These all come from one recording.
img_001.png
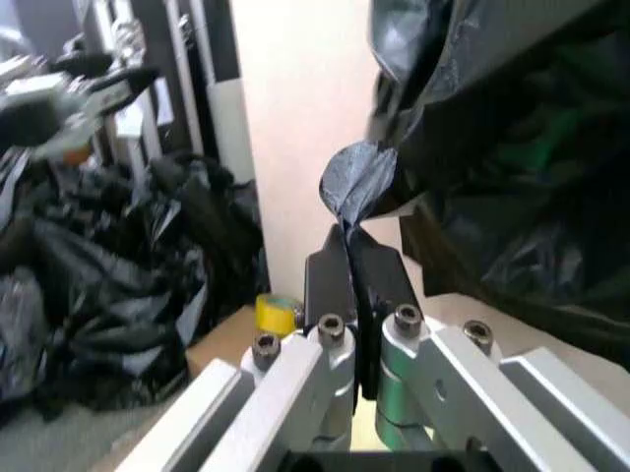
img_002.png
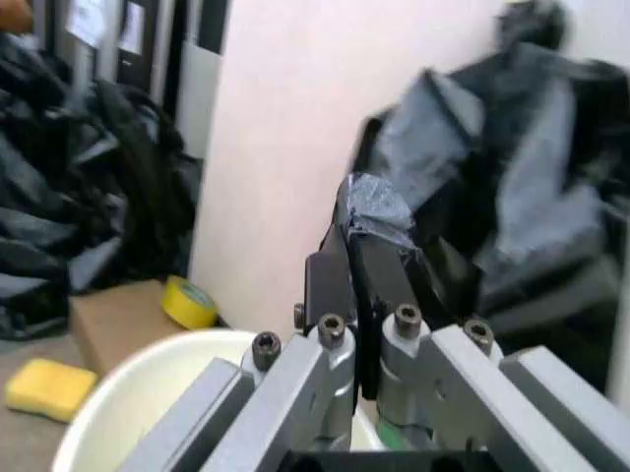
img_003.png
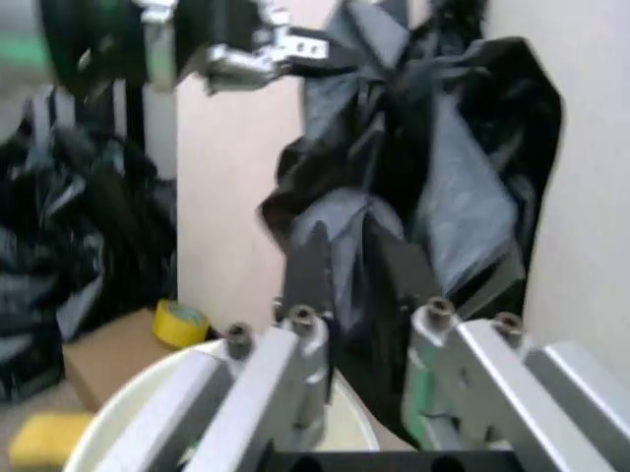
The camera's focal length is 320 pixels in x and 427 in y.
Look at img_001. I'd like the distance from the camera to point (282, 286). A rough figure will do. ~0.87m
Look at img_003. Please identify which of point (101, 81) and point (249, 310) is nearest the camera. Point (101, 81)
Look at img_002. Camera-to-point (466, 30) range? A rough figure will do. ~0.43m
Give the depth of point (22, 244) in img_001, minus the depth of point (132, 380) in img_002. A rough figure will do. 0.48m
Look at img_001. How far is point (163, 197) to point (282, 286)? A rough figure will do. ~0.34m
